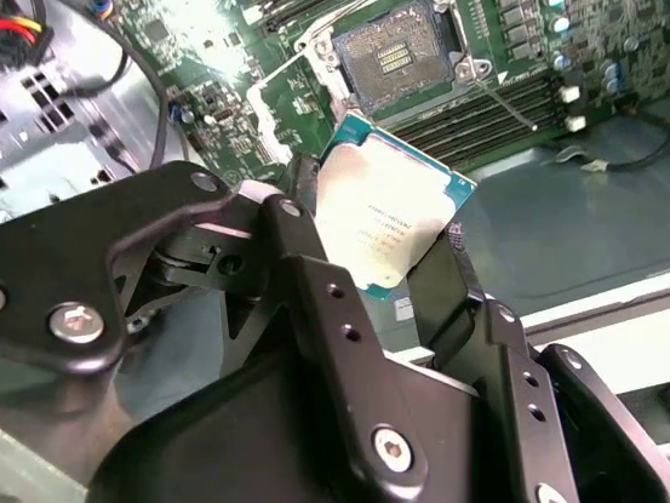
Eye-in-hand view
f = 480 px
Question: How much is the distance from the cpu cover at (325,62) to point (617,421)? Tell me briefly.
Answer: About 9.6 in.

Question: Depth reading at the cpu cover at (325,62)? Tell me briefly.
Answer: Its depth is about 11.1 in.

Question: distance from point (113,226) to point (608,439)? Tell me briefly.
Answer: I'd say 4.0 in.

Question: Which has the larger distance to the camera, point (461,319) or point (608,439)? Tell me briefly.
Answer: Point (461,319), I'd say.

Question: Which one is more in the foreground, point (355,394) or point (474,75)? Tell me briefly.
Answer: Point (355,394).

